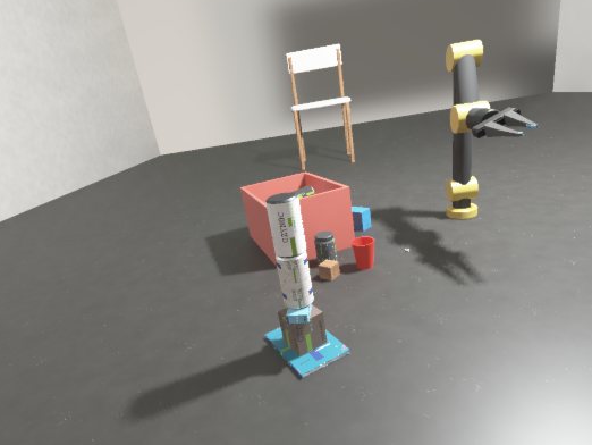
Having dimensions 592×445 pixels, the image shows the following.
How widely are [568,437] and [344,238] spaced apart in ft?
2.81

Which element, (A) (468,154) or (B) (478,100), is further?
(A) (468,154)

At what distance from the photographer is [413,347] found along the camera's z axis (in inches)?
31.12

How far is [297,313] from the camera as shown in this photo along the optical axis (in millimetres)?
777

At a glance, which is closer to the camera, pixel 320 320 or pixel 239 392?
pixel 239 392

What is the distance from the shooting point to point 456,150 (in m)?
1.38

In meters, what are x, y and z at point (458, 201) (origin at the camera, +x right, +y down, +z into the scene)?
(0.621, -0.078, 1.434)

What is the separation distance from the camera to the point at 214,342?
3.018 feet

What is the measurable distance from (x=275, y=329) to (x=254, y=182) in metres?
1.90

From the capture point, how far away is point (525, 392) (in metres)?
0.64

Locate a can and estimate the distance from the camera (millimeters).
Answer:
[286, 225], 728 millimeters

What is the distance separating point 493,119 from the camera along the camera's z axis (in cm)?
103.8

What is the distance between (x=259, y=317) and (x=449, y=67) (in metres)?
1.04

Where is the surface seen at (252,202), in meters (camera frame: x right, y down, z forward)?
(-0.165, -0.072, 1.401)

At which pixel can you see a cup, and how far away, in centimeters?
(363,252), 114.0 centimeters

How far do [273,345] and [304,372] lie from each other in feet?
0.42

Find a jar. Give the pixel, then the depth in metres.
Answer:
(326, 246), 1.205 metres

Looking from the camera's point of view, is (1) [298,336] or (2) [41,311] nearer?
(1) [298,336]

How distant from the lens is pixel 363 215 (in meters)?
1.46

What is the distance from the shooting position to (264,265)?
131.7cm

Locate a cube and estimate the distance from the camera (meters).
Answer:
(329, 269), 1.118 meters
